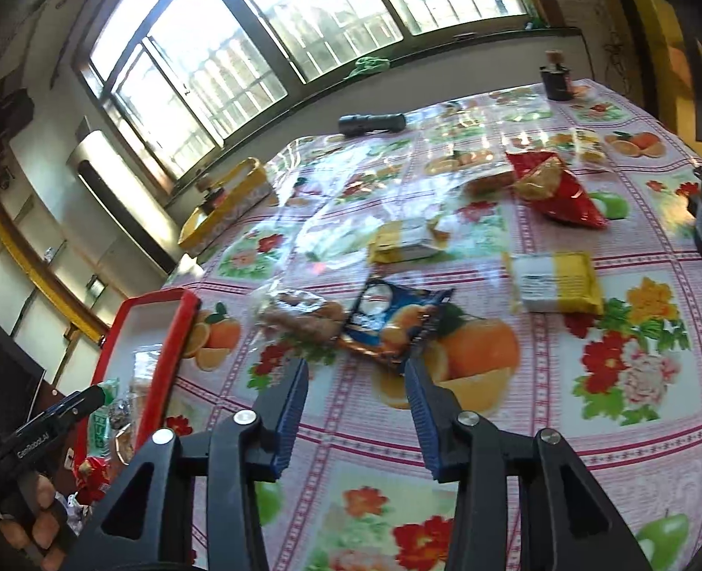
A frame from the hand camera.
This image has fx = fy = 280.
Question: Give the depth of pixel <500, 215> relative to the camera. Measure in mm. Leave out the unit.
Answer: 209

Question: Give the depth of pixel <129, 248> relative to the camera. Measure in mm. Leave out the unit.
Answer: 1715

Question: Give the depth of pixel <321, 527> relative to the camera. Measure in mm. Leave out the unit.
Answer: 115

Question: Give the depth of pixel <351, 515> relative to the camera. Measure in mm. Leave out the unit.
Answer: 115

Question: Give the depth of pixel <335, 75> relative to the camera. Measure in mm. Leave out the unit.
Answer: 1082

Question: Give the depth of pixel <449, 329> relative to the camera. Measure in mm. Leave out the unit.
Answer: 168

